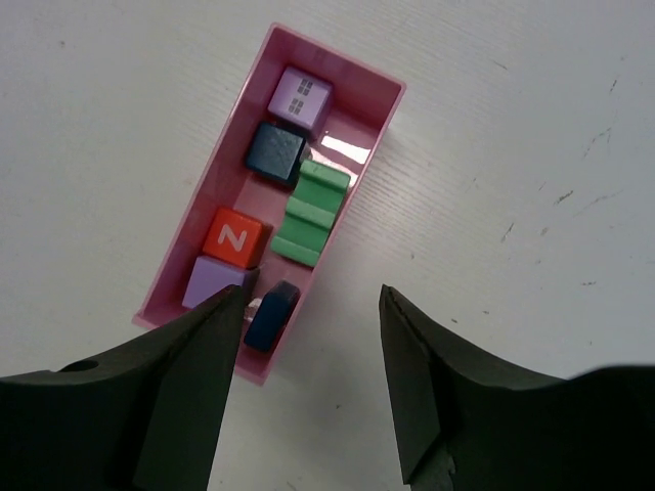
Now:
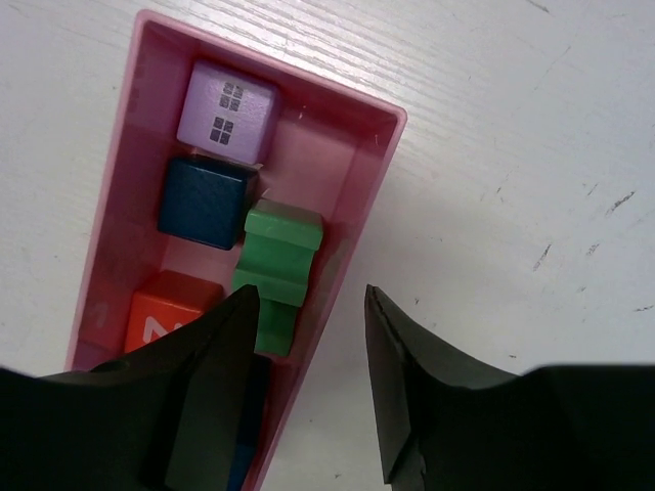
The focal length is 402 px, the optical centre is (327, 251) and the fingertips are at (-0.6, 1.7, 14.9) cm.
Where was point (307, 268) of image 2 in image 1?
[338, 202]
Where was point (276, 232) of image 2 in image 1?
[320, 174]
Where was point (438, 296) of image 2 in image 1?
[429, 254]
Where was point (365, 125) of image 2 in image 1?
[380, 103]
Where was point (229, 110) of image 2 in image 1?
[302, 95]
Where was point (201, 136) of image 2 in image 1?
[282, 108]
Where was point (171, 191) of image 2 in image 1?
[257, 141]
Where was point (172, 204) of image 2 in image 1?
[257, 149]
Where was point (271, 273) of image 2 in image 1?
[313, 203]
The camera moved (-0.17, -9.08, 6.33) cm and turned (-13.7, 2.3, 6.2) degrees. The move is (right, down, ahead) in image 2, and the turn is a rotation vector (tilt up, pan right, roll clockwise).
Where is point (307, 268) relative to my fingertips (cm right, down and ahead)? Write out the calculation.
Same point in image 1: (338, 202)
Lens distortion: small
Without the rotation = (338, 202) rotated by (13.7, -2.3, -6.2) degrees = (311, 100)
Shift in y = 100 − 268 = -168 px
Pixels from centre = 100 − 251 = -151 px
Depth = (focal length × move down − pixels from centre × move ahead) / shift = (402 × (-9.08) − (-151) × 6.33) / (-168) = (-3650.16 − (-955.83)) / (-168) = -2694.33 / (-168) = 16.0 cm
Right of the camera = (x − centre x) × depth / focal length = (307 − 327) × 16.0 / 402 = -0.8 cm
Down from the camera = (y − centre y) × depth / focal length = (268 − 251) × 16.0 / 402 = 0.7 cm
From the fingertips = (right, down, depth) − fingertips = (-0.8, 0.7, 16.0) − (-0.6, 1.7, 14.9) = (-0.2, -1.0, 1.1) cm
Between the fingers? maybe
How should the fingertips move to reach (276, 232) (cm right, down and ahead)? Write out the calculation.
Same point in image 1: (320, 174)
Lens distortion: small
Without the rotation = (320, 174) rotated by (13.7, -2.3, -6.2) degrees = (288, 70)
Shift in y = 70 − 232 = -162 px
Pixels from centre = 70 − 251 = -181 px
Depth = (focal length × move down − pixels from centre × move ahead) / shift = (402 × (-9.08) − (-181) × 6.33) / (-162) = (-3650.16 − (-1145.73)) / (-162) = -2504.43 / (-162) = 15.5 cm
Right of the camera = (x − centre x) × depth / focal length = (276 − 327) × 15.5 / 402 = -2.0 cm
Down from the camera = (y − centre y) × depth / focal length = (232 − 251) × 15.5 / 402 = -0.7 cm
From the fingertips = (right, down, depth) − fingertips = (-2.0, -0.7, 15.5) − (-0.6, 1.7, 14.9) = (-1.4, -2.4, 0.6) cm
Between the fingers? no
